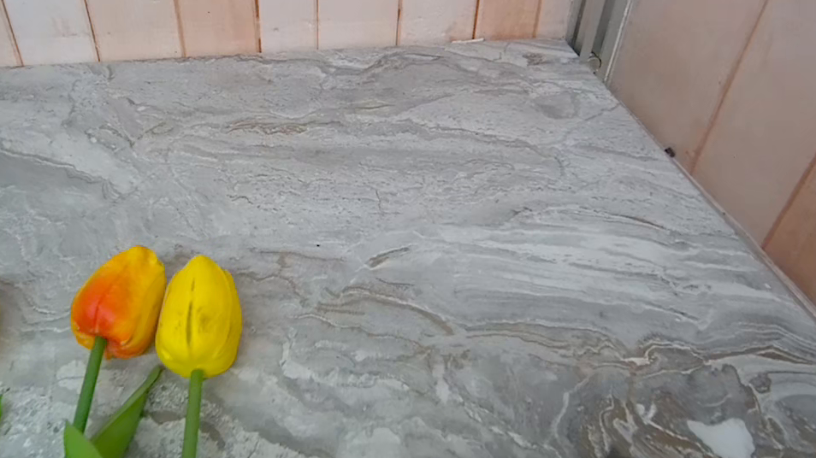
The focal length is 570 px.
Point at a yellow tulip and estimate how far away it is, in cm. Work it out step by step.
Pixel: (199, 326)
Opposite edges: (161, 310), (241, 327)
Size in pixels = sqrt((241 - 161)**2 + (327 - 310)**2) = 82 px
Actual size ~ 3.2 cm
Distance from the camera = focal length * actual size / size in pixels = 570 * 3.2 / 82 = 22.2 cm
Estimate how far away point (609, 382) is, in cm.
23.2
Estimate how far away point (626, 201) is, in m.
0.316
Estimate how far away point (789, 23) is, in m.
0.316
